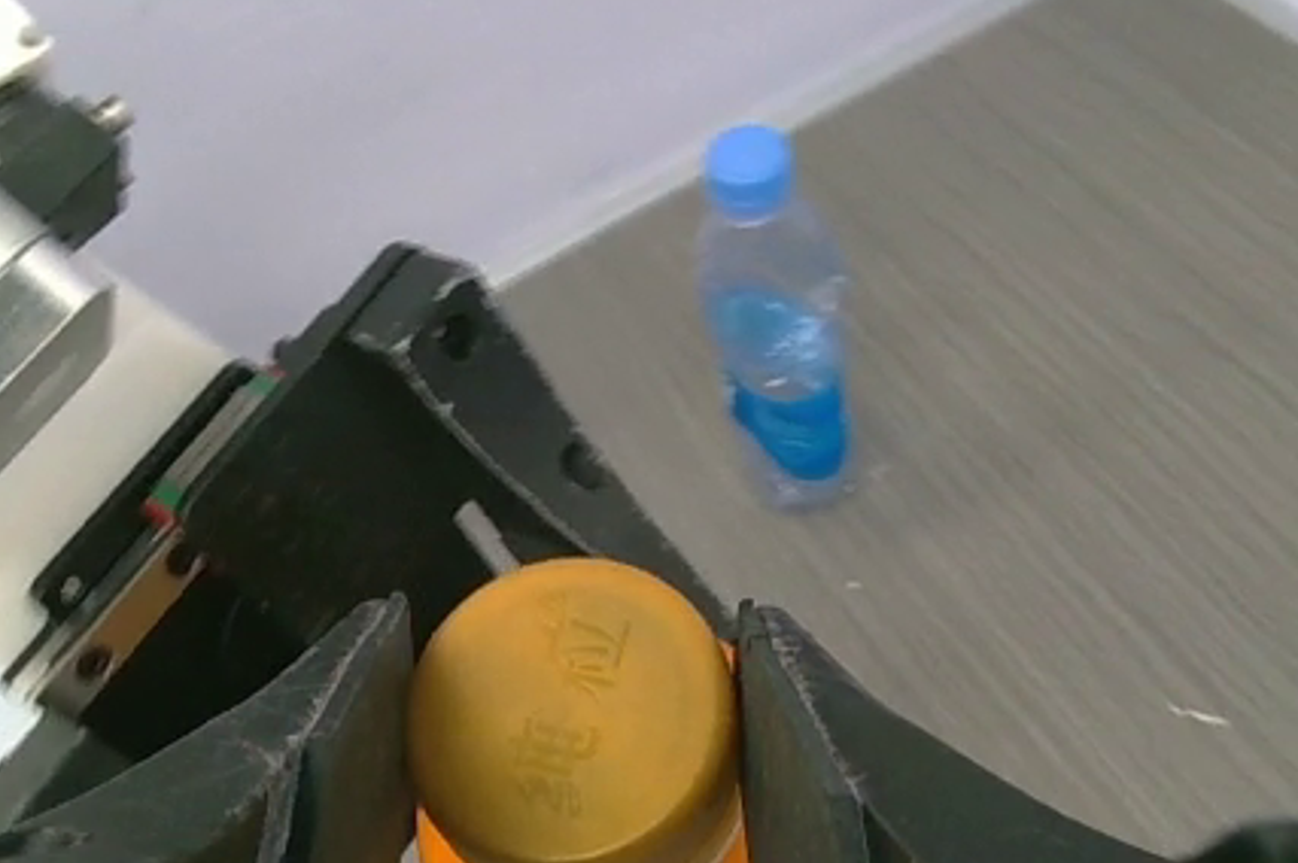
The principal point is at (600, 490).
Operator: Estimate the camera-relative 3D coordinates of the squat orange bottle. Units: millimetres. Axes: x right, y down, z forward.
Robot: (-3, 26, 137)
